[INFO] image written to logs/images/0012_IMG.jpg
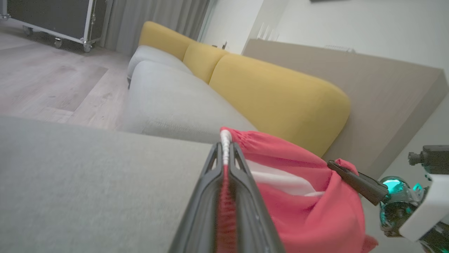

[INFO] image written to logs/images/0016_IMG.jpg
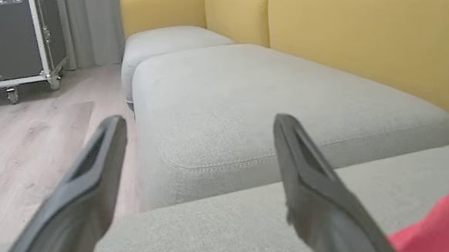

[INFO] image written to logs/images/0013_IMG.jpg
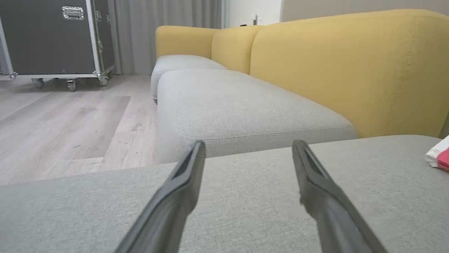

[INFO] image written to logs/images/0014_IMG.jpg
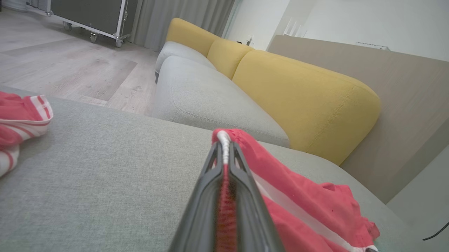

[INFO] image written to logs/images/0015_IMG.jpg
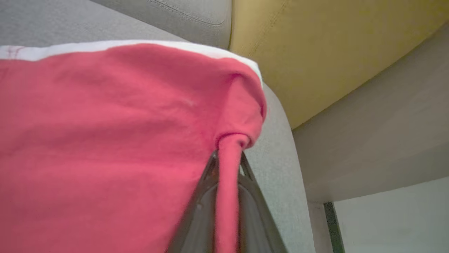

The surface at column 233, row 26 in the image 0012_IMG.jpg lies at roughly 2.069 m from the camera.
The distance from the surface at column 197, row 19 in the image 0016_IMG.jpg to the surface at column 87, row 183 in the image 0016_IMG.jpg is 2.764 m.
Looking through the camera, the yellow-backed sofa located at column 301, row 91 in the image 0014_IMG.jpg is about 0.843 m away.
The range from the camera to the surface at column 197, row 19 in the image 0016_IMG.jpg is 2.718 m.
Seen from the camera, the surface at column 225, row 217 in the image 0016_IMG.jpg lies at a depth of 0.378 m.
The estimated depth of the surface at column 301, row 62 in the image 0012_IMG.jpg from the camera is 1.150 m.
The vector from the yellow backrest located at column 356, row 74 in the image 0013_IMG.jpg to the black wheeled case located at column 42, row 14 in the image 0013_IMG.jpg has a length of 2.432 m.
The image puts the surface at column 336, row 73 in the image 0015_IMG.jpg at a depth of 0.372 m.
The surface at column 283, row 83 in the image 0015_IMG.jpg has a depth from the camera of 0.403 m.
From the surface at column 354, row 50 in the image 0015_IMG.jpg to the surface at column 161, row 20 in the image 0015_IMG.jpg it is 0.379 m.
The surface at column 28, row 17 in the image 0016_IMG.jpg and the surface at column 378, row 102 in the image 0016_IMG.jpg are 2.198 m apart.
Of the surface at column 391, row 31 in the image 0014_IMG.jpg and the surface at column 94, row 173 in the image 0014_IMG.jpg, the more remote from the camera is the surface at column 391, row 31 in the image 0014_IMG.jpg.
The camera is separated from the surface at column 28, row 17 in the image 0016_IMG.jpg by 2.206 m.
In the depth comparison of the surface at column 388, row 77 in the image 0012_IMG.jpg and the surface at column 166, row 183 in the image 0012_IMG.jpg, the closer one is the surface at column 166, row 183 in the image 0012_IMG.jpg.
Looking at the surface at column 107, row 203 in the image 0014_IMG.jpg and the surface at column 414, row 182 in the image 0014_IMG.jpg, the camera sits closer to the surface at column 107, row 203 in the image 0014_IMG.jpg.
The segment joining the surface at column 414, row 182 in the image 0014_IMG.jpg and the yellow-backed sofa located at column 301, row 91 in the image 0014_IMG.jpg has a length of 0.719 m.
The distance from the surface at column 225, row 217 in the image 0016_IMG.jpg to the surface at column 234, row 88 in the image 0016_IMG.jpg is 0.508 m.
